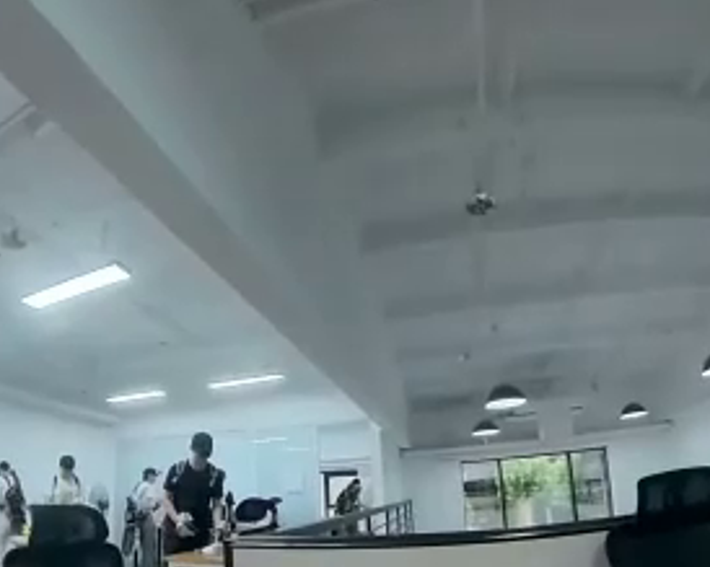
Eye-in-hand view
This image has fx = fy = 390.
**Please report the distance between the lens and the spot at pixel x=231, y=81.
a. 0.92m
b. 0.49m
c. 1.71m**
c. 1.71m

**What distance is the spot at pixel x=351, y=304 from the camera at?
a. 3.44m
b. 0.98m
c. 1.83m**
a. 3.44m

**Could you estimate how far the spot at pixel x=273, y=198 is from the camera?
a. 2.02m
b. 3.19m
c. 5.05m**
a. 2.02m

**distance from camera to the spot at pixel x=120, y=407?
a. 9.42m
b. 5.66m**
b. 5.66m

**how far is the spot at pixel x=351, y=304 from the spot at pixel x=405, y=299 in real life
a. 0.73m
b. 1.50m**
b. 1.50m

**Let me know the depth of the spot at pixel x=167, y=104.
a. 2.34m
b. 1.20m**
b. 1.20m

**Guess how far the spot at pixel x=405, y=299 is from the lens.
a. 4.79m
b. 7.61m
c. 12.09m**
a. 4.79m

